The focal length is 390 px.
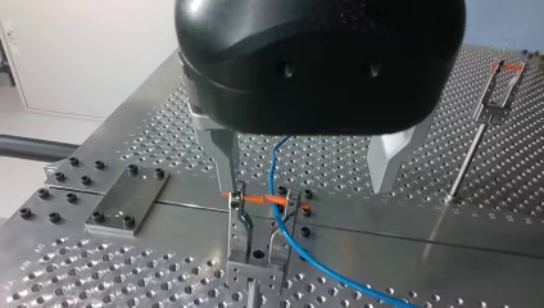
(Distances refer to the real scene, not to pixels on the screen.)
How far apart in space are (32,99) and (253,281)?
6.373 feet

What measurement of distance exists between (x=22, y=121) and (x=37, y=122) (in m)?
0.07

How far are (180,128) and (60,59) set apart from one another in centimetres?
139.8

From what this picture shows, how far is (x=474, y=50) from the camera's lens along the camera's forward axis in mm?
922

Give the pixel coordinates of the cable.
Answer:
[272,170]

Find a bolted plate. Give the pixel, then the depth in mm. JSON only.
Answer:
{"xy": [125, 198], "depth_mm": 406}

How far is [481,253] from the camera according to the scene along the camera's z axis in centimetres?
39.0

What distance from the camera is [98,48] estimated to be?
1.58m

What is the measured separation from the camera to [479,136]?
41.0 cm

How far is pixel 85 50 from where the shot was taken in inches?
62.74

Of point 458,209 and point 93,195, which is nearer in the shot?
point 93,195

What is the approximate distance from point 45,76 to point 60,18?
29.4cm

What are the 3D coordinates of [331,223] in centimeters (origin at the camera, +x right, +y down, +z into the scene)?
(5.8, 6.0, 40.7)

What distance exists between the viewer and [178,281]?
1.091 feet

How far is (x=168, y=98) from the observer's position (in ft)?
1.99

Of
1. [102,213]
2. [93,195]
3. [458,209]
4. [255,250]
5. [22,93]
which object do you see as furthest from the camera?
[22,93]

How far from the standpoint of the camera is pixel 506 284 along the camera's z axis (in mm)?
360

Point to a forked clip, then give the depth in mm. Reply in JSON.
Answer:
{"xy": [246, 225], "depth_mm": 192}

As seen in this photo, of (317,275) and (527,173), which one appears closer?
(317,275)

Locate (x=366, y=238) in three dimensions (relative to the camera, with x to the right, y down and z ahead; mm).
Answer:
(91, 73, 394)
